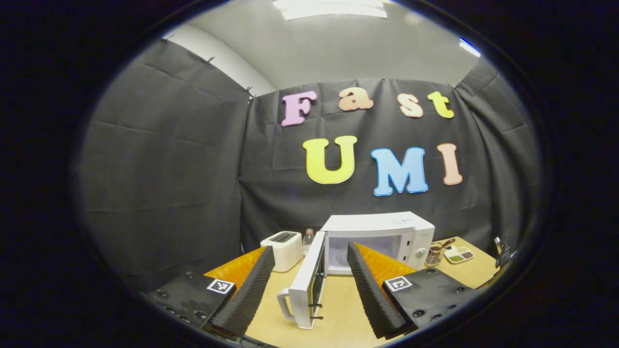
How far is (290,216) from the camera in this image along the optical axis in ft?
3.206

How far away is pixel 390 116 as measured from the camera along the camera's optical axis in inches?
36.06

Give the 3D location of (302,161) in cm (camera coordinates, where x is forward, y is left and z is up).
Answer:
(101.8, 4.6, 11.7)

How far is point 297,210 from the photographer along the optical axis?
97.1 cm

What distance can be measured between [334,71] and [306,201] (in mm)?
2513

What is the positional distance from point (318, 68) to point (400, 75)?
1413 millimetres

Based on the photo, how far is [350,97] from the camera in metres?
1.035

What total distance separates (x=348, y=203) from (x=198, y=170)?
0.954m

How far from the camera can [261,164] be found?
1082mm

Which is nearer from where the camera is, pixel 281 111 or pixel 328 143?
pixel 328 143

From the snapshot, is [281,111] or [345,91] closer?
[345,91]

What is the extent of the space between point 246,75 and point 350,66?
1.712 metres

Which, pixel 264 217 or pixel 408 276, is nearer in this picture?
pixel 408 276

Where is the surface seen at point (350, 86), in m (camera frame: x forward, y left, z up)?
(1.060, -0.344, 0.864)

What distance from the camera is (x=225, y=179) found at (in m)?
0.963

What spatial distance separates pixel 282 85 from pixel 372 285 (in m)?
3.343

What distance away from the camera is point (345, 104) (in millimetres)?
1034

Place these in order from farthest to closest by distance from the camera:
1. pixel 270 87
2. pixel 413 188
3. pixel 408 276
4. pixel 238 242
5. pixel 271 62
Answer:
pixel 270 87
pixel 271 62
pixel 238 242
pixel 413 188
pixel 408 276

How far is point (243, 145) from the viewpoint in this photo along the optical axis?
1.164 meters

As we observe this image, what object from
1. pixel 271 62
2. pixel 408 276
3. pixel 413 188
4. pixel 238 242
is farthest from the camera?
pixel 271 62

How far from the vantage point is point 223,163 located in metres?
0.963

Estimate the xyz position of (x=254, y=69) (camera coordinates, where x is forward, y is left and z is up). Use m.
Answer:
(1.997, 0.992, 2.188)

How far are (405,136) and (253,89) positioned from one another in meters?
2.345
